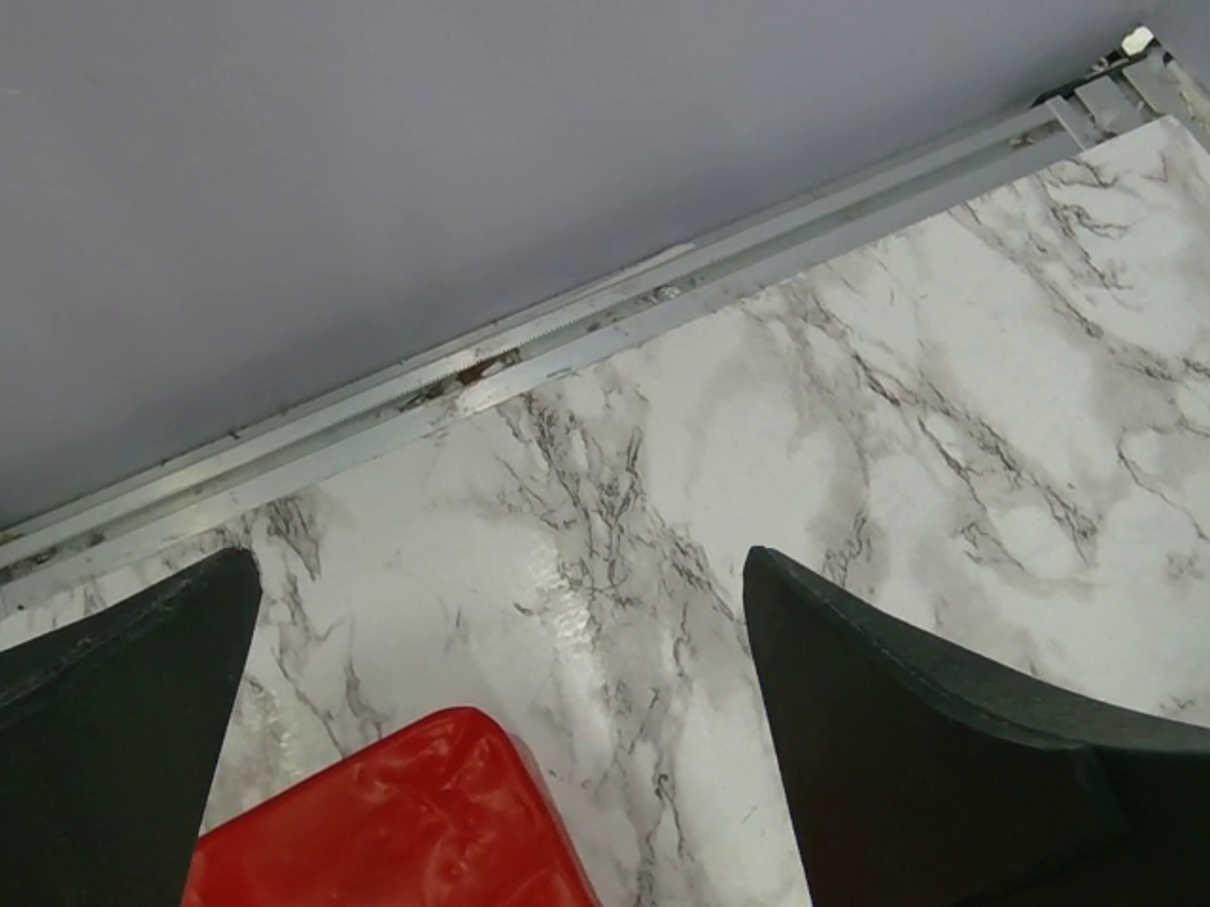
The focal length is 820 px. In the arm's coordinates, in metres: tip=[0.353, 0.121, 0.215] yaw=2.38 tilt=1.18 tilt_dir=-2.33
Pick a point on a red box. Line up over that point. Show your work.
Red box: pixel (420, 826)
Going straight down, the gripper lands at: (519, 657)
Offset right in the image ~ -0.032 m
Offset up in the image ~ -0.059 m
Image right, in the arm's axes = (cos(yaw), sin(yaw)) = (cos(2.38), sin(2.38)) = (-0.724, 0.690)
Image up, in the arm's axes = (-sin(yaw), cos(yaw)) = (-0.690, -0.724)
Move = offset right * image right + offset up * image up = -0.032 * (-0.724, 0.690) + (-0.059) * (-0.690, -0.724) = (0.064, 0.021) m
Goal = tip + move = (0.353, 0.121) + (0.064, 0.021) = (0.417, 0.142) m
Length of the move = sqrt(0.064**2 + 0.021**2) = 0.067 m
Lined up before the move (within 0.02 m)? 0.067 >= 0.02, so no
